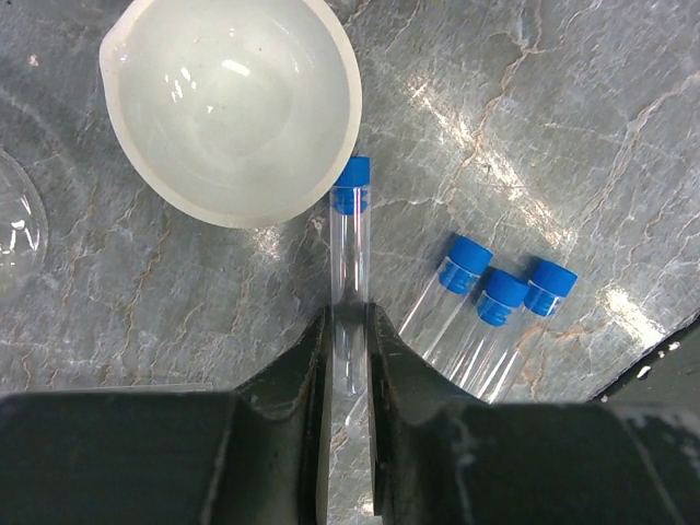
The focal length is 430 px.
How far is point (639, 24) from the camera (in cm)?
12.9
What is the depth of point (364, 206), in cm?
13.1
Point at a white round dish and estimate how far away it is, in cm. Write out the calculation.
Location: (234, 95)
Edge pixels: (109, 113), (360, 113)
Size in the image = 360 - 109 = 251 px
Physical size ≈ 6.5 cm
Depth = focal length × physical size / size in the image = 430 × 6.5 / 251 = 11.1 cm
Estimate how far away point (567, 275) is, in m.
0.140
